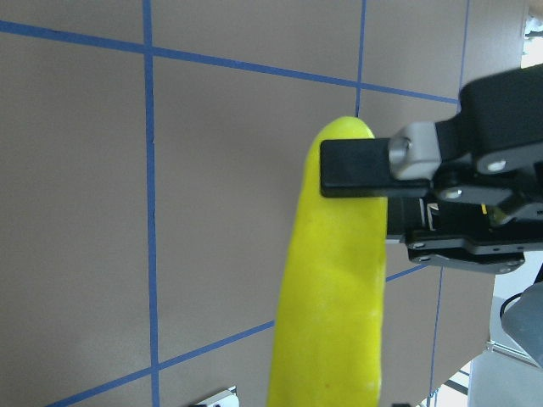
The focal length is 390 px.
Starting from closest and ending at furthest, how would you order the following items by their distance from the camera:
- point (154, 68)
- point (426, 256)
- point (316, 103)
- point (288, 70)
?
point (426, 256)
point (154, 68)
point (288, 70)
point (316, 103)

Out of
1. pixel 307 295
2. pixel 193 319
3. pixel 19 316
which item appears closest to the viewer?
pixel 307 295

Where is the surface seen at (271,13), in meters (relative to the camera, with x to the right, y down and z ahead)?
(0.001, -0.271, 0.557)

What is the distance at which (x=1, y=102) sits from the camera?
366 mm

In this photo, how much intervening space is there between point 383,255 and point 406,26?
2.469 ft

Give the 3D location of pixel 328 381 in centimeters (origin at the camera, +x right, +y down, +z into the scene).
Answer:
(2.1, 6.5, 14.5)

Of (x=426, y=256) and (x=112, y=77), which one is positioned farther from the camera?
(x=112, y=77)

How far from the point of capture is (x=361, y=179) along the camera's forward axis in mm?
145

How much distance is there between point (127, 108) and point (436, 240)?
376mm

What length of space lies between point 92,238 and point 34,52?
197 millimetres

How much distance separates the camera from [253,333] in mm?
624

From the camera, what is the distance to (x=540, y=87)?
118 millimetres

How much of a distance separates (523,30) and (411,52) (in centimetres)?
63.9

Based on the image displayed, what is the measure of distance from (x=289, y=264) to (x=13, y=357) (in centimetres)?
38.7

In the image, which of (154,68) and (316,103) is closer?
(154,68)

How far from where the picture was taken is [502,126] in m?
0.12

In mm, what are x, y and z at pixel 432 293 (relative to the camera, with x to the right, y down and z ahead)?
(416, 230, 1020)

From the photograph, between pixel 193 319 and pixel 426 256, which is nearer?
pixel 426 256

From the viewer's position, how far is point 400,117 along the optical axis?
0.81 metres

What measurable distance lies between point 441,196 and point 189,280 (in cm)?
44.0

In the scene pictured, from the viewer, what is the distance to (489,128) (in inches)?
4.68

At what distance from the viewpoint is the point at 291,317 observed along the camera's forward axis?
6.19 inches

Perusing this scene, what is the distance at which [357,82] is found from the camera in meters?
0.70
